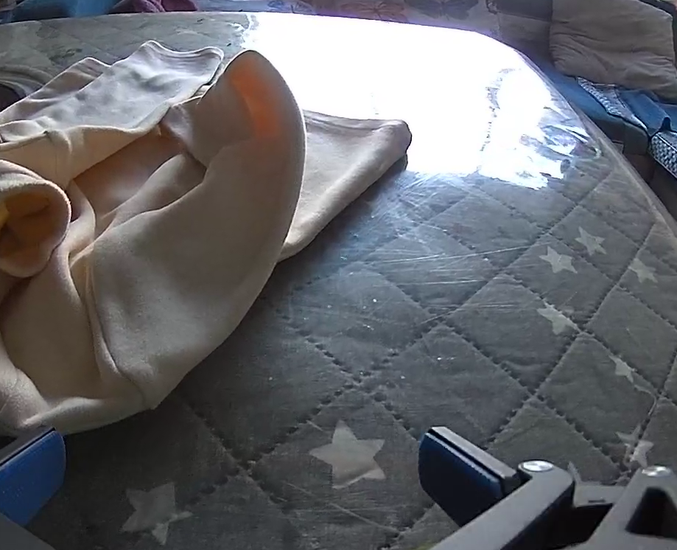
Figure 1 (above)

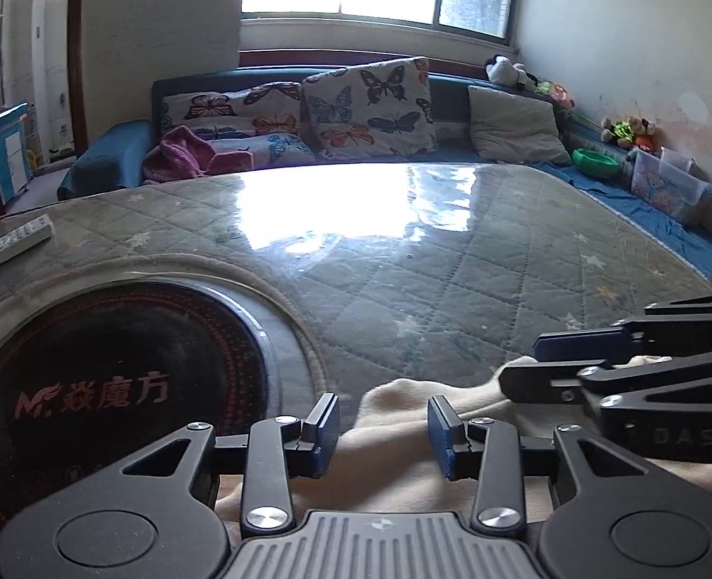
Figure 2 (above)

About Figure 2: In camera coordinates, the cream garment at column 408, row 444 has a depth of 15.4 cm.
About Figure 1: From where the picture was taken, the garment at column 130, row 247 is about 20.3 cm away.
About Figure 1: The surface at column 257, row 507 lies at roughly 16.3 cm from the camera.
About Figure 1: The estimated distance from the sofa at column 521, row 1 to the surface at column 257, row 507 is 214.6 cm.
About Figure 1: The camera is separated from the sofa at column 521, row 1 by 183.6 cm.
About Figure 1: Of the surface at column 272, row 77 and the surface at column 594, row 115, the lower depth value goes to the surface at column 272, row 77.
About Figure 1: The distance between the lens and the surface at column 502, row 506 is 7.9 cm.
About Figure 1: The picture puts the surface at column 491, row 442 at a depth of 19.6 cm.
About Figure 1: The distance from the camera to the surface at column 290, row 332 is 22.4 cm.
